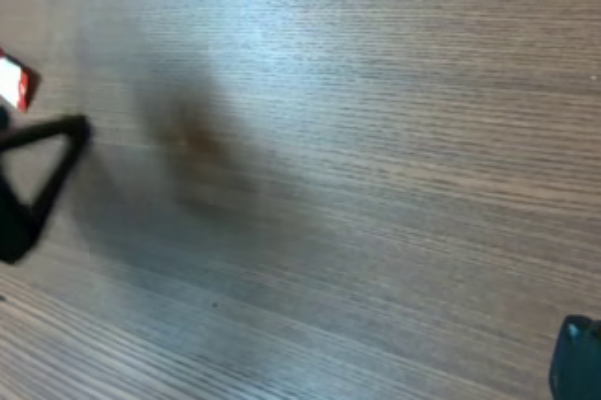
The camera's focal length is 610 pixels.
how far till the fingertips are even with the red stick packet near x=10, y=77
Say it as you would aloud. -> Thirty-five centimetres
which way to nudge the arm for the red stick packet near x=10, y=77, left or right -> Left
